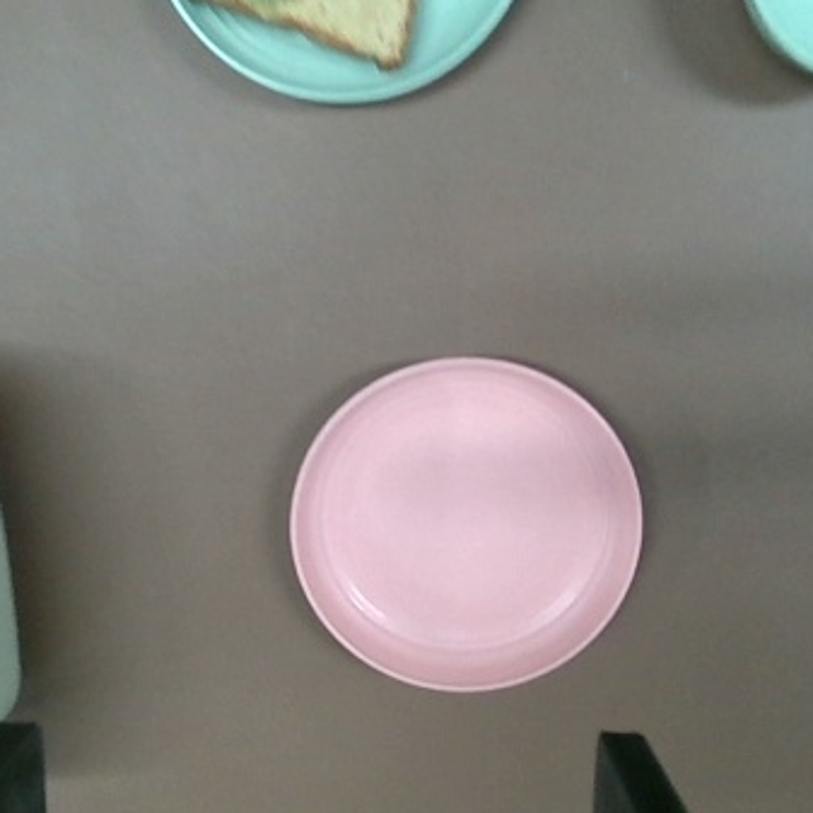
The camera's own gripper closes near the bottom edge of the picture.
Is the gripper going to be short of the pink plate located at [469, 527] even after moving 80 cm in the direction it points?
a. No b. Yes

a

How much lateral travel brings the tool tip in line with the pink plate located at [469, 527]?
a. left 6.2 cm b. right 6.2 cm

b

